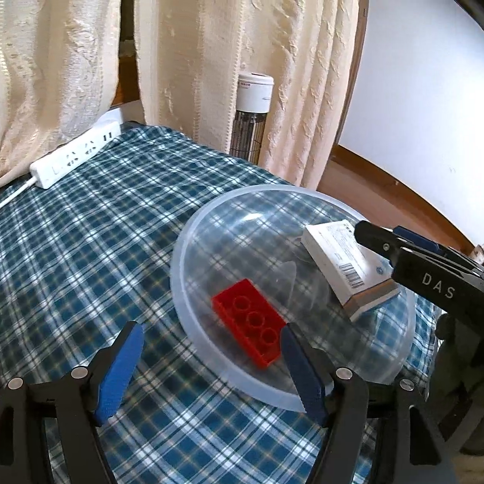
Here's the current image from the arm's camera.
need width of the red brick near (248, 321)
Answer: 3.6 centimeters
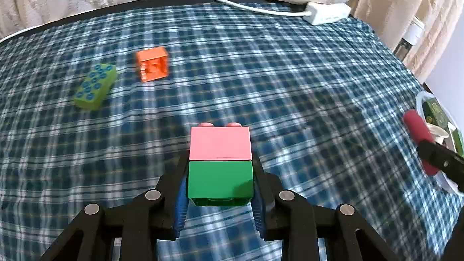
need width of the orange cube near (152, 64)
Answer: 3.4 centimeters
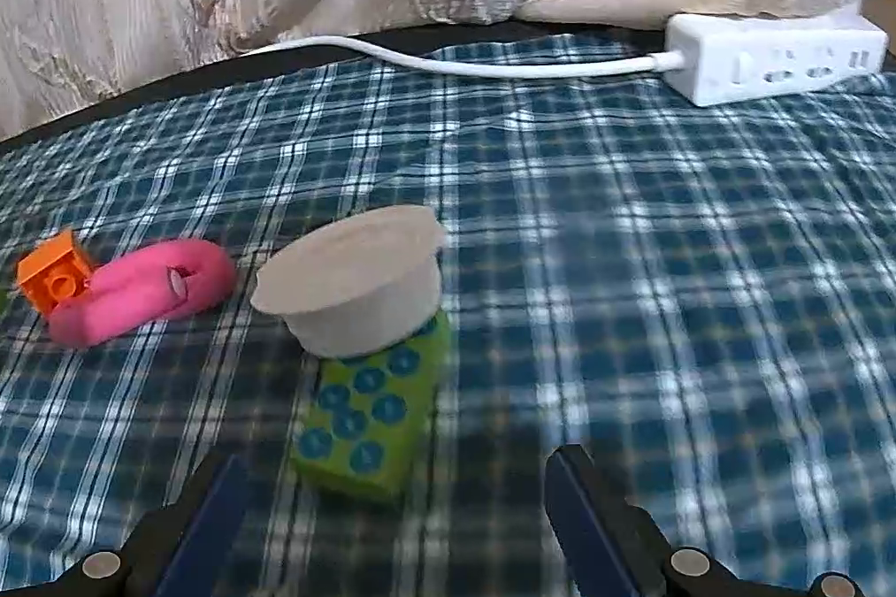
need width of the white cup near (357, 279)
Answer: 4.8 centimeters
